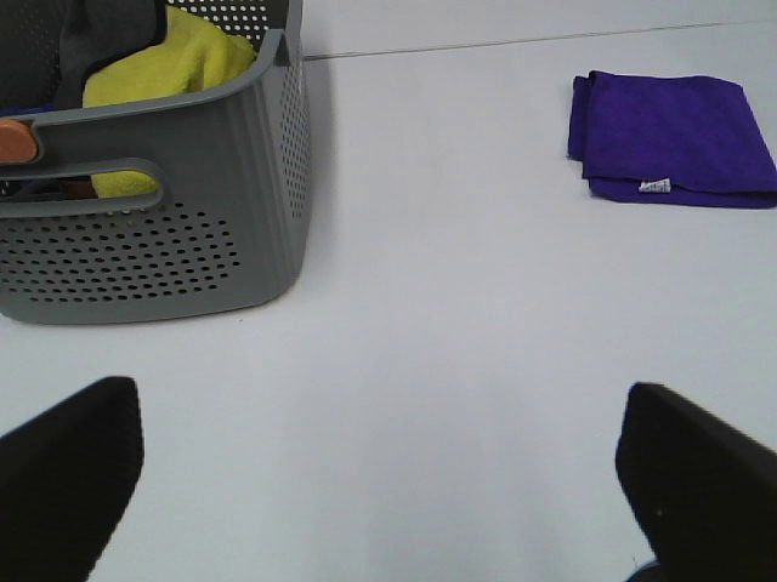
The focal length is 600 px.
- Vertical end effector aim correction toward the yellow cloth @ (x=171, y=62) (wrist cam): Up.
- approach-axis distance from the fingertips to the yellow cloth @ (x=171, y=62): 39.4 cm.
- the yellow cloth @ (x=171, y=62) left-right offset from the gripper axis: Left by 16.1 cm.
